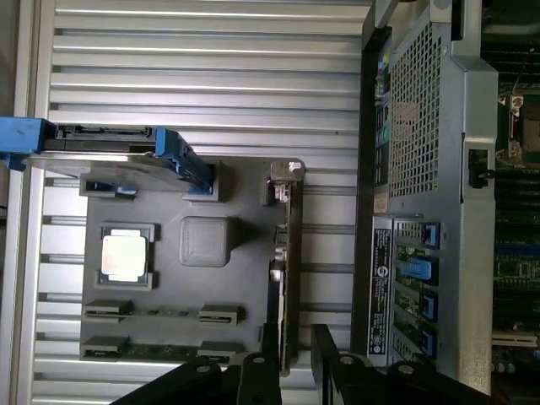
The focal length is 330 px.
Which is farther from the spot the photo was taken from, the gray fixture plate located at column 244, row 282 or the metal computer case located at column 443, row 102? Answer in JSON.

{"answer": "gray fixture plate"}

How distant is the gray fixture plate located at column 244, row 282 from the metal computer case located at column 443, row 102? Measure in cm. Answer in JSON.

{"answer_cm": 23.2}

